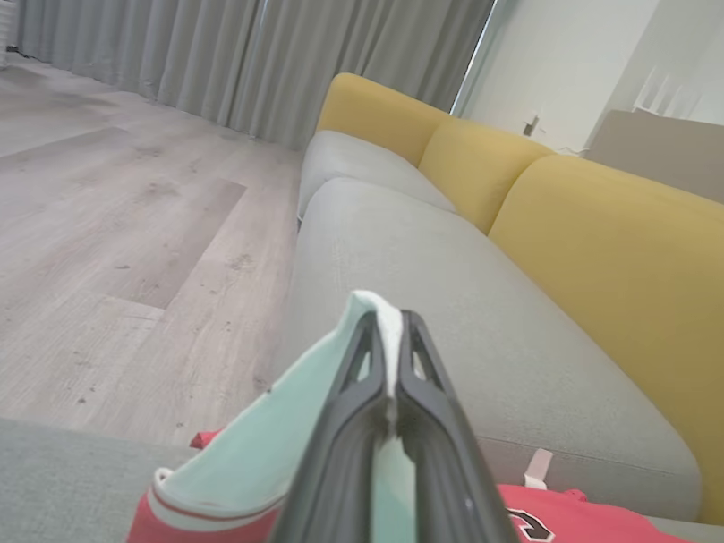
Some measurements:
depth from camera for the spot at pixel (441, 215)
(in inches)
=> It's 52.6 in away.
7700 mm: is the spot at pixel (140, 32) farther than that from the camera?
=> No
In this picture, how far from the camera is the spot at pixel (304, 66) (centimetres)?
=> Maybe 327.7 cm.
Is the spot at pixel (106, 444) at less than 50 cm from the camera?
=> Yes
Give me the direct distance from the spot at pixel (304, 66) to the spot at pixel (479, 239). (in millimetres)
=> Looks like 2585 mm.
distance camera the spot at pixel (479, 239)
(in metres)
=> I'd estimate 1.247 m.
